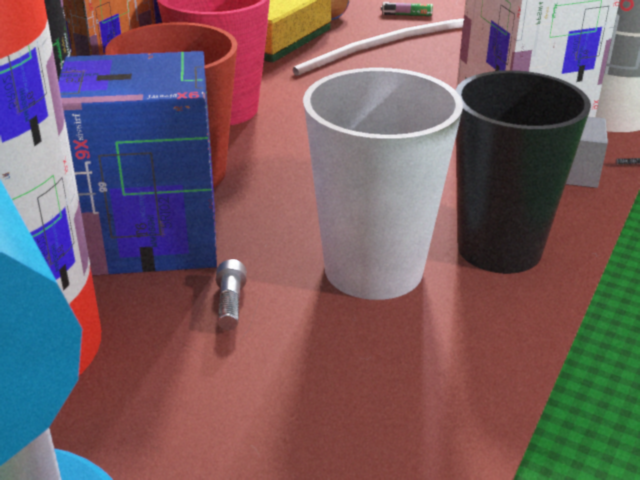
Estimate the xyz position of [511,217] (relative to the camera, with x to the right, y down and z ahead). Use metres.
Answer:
(0.096, -0.011, 0.440)

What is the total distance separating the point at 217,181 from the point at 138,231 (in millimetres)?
96

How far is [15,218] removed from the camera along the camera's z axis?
22.0 centimetres

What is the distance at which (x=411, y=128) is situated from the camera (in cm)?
44.8

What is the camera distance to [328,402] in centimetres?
38.7

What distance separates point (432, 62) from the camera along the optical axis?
27.22 inches

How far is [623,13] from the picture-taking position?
554 millimetres

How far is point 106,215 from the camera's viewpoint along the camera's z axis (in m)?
0.441

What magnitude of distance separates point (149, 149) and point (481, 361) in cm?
18.6

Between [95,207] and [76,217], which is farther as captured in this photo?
[95,207]

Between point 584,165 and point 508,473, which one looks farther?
point 584,165

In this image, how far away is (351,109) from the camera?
44.6cm

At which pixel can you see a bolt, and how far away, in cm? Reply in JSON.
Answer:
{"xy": [230, 292], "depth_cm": 43.1}

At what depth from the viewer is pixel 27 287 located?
199 millimetres

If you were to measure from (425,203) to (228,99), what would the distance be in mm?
151

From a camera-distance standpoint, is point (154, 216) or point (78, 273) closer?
point (78, 273)

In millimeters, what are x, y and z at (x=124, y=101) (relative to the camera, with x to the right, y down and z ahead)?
(-90, -64, 408)

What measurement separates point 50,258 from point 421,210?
16.9 cm

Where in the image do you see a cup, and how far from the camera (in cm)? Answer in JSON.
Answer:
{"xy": [513, 164], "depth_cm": 42.0}
